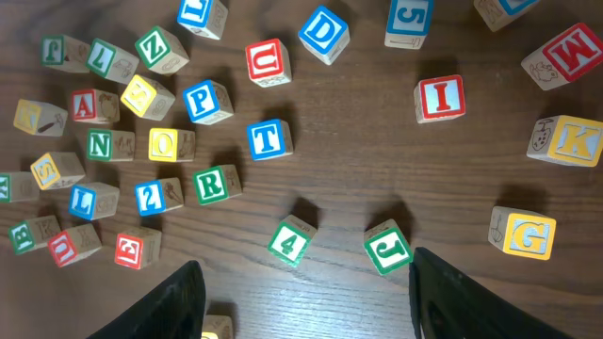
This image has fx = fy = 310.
As seen in the frame, should the yellow cube seen at (171,141) be carried up or down to reach the yellow block seen at (530,229)? Down.
To place the yellow block seen at (530,229) at the red-lettered cube seen at (438,92), would a person move it down or up in the picture? Up.
Moving the red-lettered cube seen at (438,92) horizontally to reach the yellow block seen at (530,229): right or left? Right.
In the picture, would the red-lettered cube seen at (438,92) be moved right or left to get to the yellow cube seen at (171,141)? Left.
If the gripper were moved 0.2 meters forward, would its fingertips pass beyond the yellow block seen at (530,229)? Yes.
